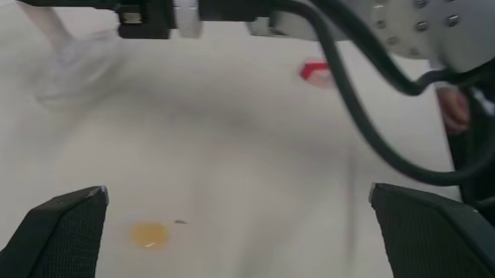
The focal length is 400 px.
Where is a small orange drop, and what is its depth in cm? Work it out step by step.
Location: (150, 236)
Opposite edges: (132, 235), (169, 235)
Span in pixels = 169 − 132 = 37 px
Real span ≈ 1.8 cm
Depth = focal length × real span / span in pixels = 400 × 1.8 / 37 = 19.5 cm
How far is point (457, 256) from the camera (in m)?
0.068
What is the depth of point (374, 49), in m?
0.177
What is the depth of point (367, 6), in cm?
17.4
